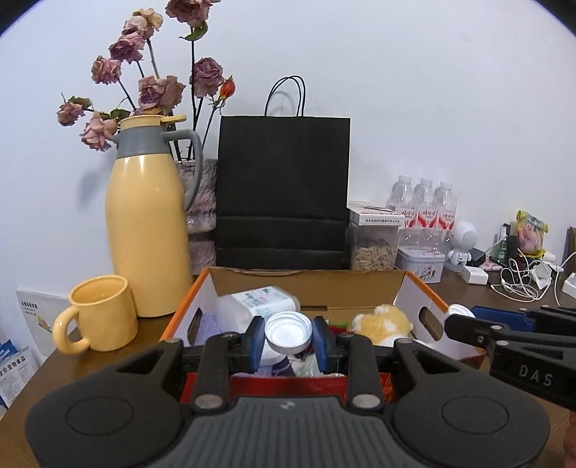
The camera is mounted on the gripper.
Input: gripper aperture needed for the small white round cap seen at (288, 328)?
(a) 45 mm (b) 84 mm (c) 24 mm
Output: c
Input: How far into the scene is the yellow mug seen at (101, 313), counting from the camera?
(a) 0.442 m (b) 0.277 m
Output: b
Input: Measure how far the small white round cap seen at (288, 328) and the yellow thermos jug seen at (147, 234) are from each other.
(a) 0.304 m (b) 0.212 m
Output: a
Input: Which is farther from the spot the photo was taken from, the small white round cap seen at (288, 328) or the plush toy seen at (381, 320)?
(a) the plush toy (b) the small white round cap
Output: a
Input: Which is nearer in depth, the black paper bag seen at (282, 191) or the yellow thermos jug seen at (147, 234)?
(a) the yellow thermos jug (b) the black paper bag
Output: a
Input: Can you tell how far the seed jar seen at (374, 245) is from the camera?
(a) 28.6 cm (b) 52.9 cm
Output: b
